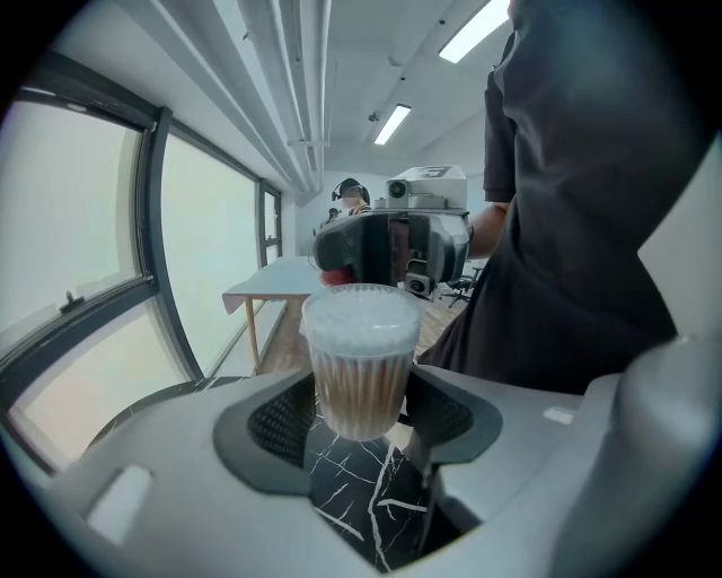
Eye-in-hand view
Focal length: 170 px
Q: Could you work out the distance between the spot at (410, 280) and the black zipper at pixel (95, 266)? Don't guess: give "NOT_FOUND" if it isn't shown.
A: NOT_FOUND
Q: For this image, is the camera closer to the spot at (406, 138) or not, when compared with the spot at (436, 338)? Yes or no?
A: No
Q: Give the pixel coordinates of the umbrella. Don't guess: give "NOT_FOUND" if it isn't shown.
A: NOT_FOUND
Q: How far is it from the spot at (428, 381) over to the spot at (223, 242)?
A: 70.5 inches
Q: Looking at this photo, would you say the cotton swab container is nearer to the camera than the spot at (271, 198)? Yes or no? Don't guess: give "NOT_FOUND" if it isn't shown.
A: Yes
